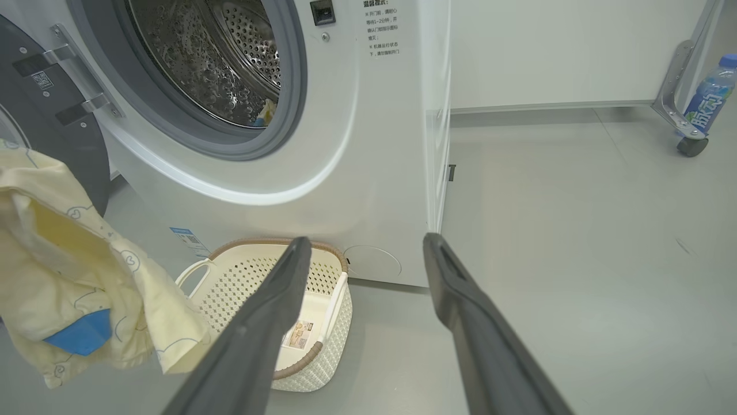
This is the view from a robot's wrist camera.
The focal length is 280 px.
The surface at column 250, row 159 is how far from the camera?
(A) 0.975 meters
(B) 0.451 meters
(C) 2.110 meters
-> B
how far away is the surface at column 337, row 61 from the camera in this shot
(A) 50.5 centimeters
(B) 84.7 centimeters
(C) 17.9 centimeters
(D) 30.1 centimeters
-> D
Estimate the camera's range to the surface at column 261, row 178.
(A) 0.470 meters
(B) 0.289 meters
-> A
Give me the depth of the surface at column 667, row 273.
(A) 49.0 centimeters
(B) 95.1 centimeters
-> A
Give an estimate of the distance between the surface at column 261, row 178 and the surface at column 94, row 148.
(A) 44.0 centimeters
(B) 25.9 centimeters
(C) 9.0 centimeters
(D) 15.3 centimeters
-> B
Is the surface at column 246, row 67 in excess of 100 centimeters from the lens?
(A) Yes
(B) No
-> B
